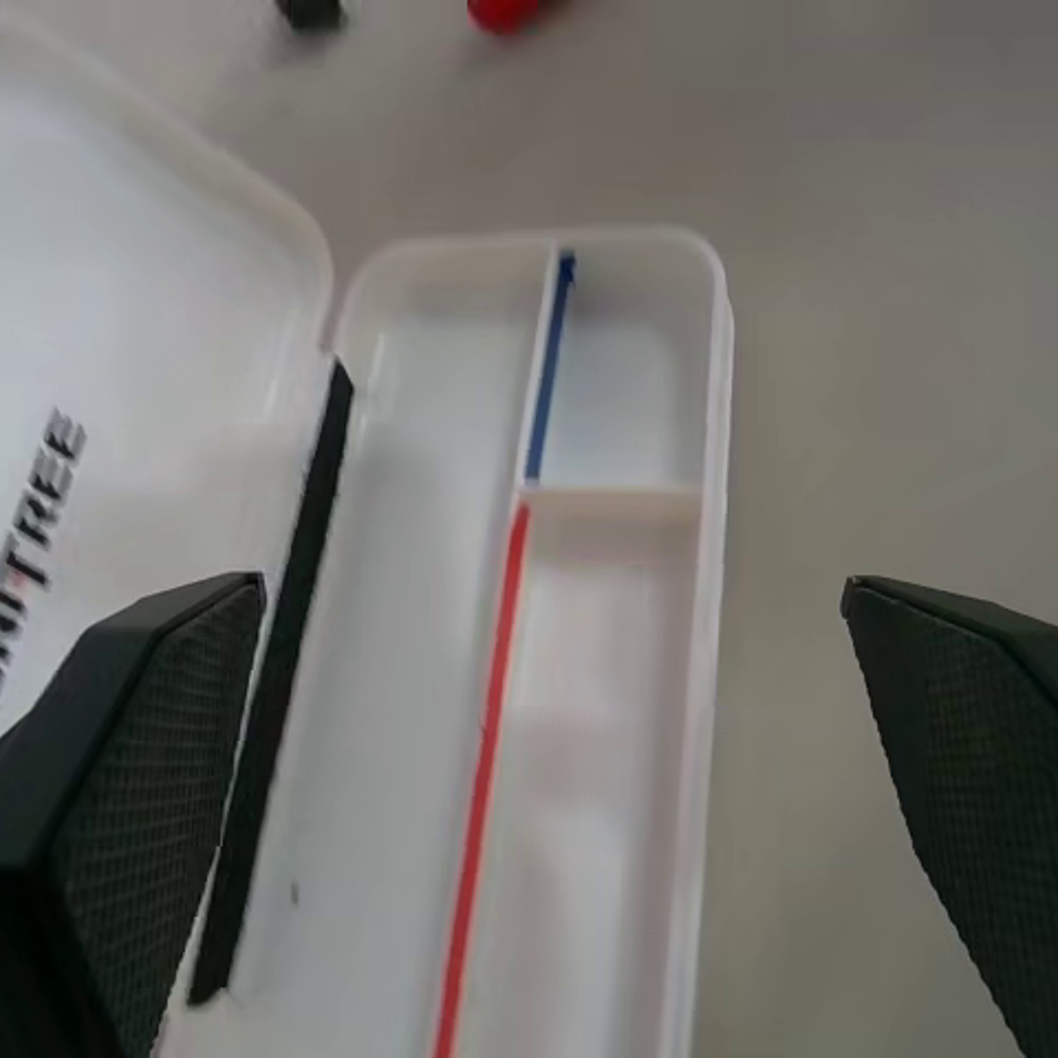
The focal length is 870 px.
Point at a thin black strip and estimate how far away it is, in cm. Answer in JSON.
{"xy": [318, 494], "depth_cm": 18.9}
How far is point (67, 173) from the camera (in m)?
0.168
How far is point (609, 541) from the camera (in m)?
0.174
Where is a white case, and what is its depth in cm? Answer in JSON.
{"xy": [29, 247], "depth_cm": 16.0}
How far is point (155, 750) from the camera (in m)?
0.071
